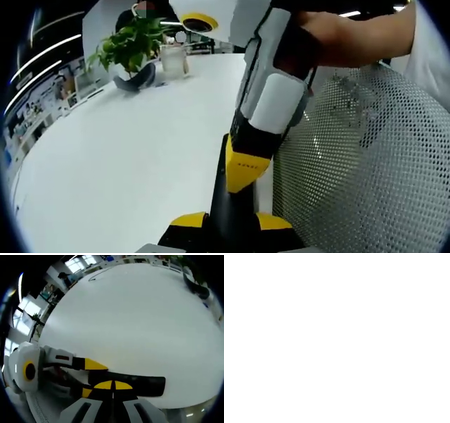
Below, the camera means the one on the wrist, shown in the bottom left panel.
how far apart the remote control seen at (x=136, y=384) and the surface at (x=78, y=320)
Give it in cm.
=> 27.6cm.
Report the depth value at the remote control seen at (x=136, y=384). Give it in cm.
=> 11.6cm.
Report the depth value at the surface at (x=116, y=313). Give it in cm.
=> 19.4cm.
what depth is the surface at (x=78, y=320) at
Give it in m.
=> 0.250m.
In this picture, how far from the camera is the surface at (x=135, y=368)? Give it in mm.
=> 133mm.
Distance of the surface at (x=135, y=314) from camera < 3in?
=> No.
